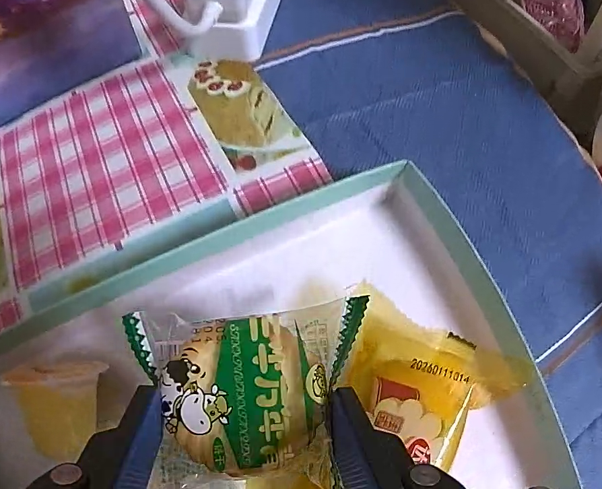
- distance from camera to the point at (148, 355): 120 millimetres
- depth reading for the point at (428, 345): 135 millimetres
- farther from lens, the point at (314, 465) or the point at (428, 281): The point at (428, 281)
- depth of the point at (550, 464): 139 millimetres
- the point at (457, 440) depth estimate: 113 millimetres
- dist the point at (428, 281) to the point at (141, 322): 128 millimetres
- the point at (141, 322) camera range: 123 millimetres
